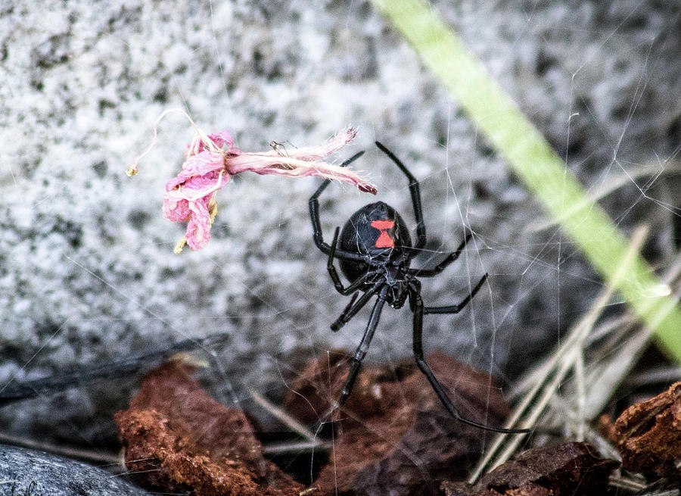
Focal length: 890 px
Q1. Measure the dried flower at <229, 163> for me, longest side.
A1. 2.4 centimeters

Q2. How wide is the dried flower at <229, 163>, so I know how far to open the claw?
A2. 1.2 centimeters

Q3. From this vantage point, how far off is the black widow spider?
Options: 2.6 centimeters | 10.8 centimeters | 6.7 centimeters | 4.2 centimeters
A3. 10.8 centimeters

